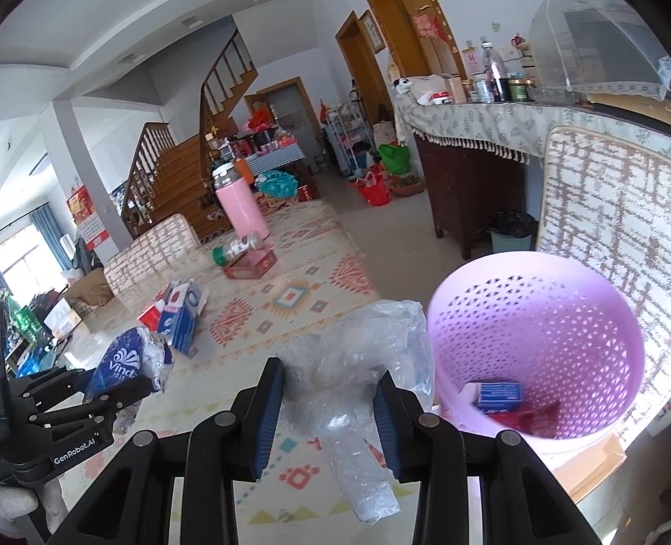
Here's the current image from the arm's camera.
The surface at [119, 263] is how far from the camera, in mm? Format: JSON
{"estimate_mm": 768}

Give the depth of the small blue box @ [500, 394] relative to the camera. (Unit: mm) Format: JSON
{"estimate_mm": 312}

Please estimate how far the lilac basket @ [529, 297] lies from the small blue box @ [500, 394]. (Unit: mm) Format: JSON
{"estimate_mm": 145}

Where along the depth axis is the green-capped bottle @ [237, 249], counting from the camera, in mm? Format: JSON
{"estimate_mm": 530}

